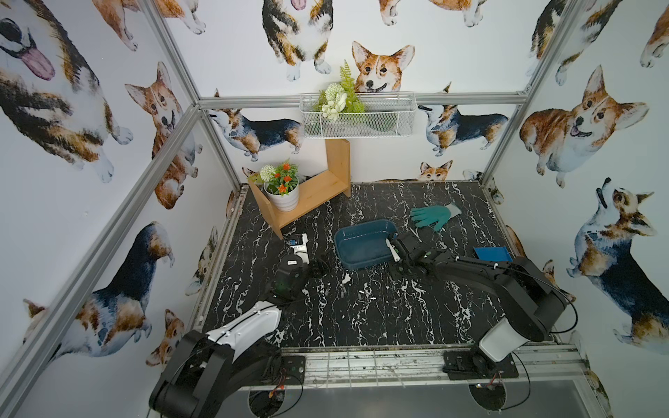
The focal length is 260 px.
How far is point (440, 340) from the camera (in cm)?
80.8
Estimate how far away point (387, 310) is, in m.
0.866
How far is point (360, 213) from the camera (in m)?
1.136
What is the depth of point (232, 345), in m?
0.458
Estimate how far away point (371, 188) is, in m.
1.228
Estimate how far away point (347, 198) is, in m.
1.189
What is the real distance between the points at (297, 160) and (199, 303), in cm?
67.6
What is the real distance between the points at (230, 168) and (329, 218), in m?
0.499
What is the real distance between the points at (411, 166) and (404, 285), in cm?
56.3
